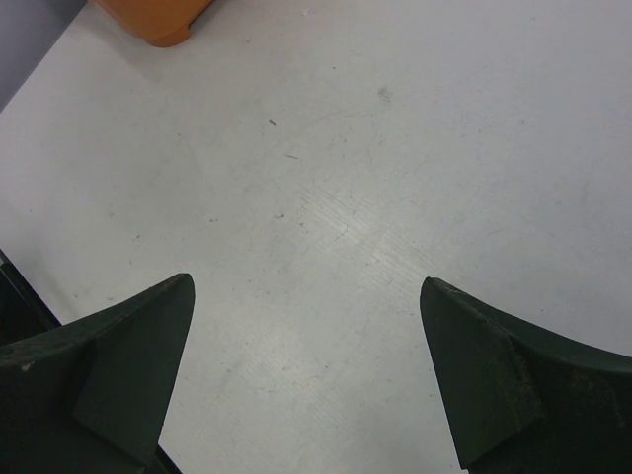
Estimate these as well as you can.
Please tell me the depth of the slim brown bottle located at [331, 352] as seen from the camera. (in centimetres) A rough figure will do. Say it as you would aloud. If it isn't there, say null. null
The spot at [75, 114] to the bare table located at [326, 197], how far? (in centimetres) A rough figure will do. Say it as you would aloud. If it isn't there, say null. thirty-nine centimetres
